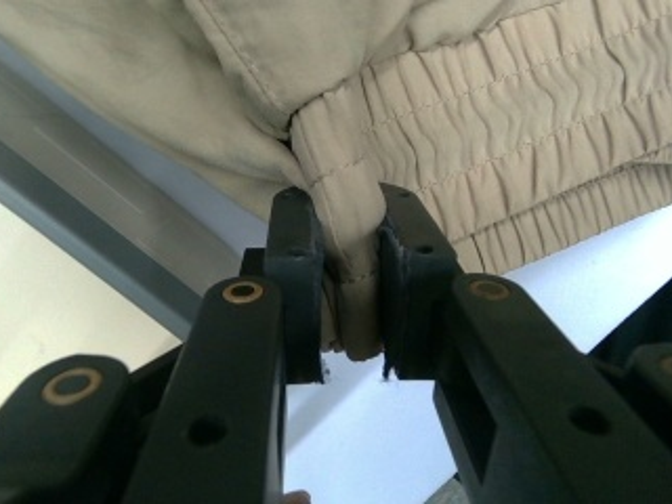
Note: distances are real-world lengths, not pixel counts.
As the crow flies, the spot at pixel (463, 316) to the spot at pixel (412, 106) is nine centimetres.
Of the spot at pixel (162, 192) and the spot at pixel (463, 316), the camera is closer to the spot at pixel (463, 316).
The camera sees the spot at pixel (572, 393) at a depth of five centimetres.
